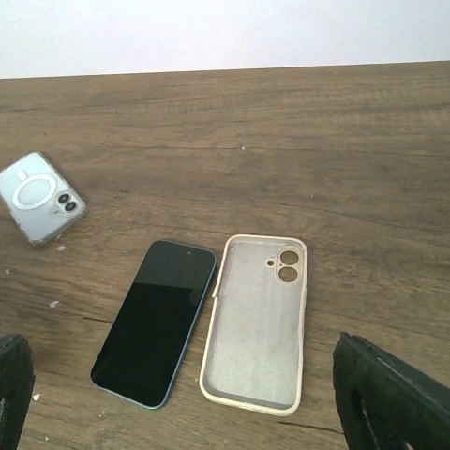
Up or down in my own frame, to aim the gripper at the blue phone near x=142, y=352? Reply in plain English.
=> In the gripper's frame, pointing straight at the blue phone near x=142, y=352 requires the gripper to move down.
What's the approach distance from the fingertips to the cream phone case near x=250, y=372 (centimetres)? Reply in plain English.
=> Along where the gripper points, the separation between its tips and the cream phone case near x=250, y=372 is 14.0 centimetres.
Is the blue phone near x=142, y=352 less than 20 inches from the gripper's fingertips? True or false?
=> true
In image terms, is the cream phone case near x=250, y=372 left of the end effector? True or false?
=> false
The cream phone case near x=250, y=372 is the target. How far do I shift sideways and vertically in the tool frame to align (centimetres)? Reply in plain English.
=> The alignment correction needed for the cream phone case near x=250, y=372 in the gripper's frame is 5.4 centimetres to the right and 15.6 centimetres down.
